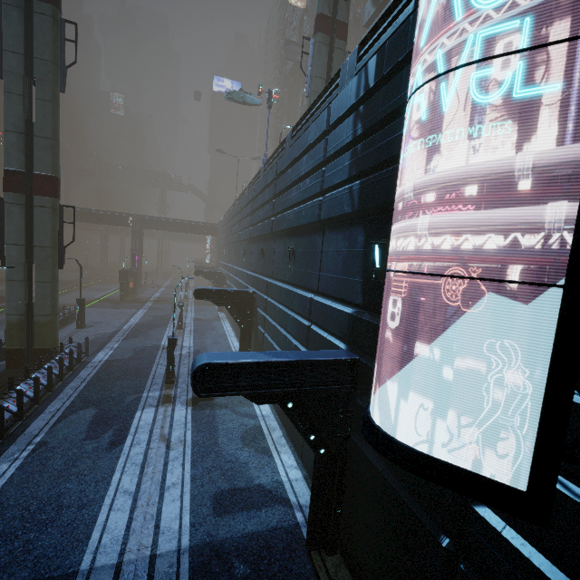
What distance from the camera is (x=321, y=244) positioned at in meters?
9.48

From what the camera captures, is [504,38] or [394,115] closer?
[504,38]

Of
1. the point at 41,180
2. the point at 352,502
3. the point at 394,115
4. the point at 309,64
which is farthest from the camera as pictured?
the point at 309,64

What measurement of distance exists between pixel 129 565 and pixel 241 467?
3.83 meters

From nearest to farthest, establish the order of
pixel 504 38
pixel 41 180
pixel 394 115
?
pixel 504 38, pixel 394 115, pixel 41 180

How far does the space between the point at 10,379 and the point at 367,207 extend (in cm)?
1518

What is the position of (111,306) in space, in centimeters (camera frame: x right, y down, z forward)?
(-2037, 191, 3300)

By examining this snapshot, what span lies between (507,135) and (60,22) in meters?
20.9

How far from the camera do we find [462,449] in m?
4.09

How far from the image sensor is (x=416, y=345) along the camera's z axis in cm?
498

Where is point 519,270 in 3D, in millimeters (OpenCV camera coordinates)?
(2906, -246, 3668)

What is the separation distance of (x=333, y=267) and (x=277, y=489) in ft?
22.9

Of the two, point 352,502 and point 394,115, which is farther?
point 352,502

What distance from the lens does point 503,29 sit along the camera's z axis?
12.5ft

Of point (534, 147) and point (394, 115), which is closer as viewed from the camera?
point (534, 147)

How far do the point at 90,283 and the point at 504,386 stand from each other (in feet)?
223

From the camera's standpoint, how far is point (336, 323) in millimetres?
7754

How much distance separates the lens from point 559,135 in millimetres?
3152

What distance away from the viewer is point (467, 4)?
14.5 feet

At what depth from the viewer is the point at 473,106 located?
4.17 metres

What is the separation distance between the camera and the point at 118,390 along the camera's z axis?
14.2 meters

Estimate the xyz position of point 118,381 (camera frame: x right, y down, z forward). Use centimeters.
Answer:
(-888, 476, 1500)

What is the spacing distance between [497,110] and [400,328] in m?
3.59
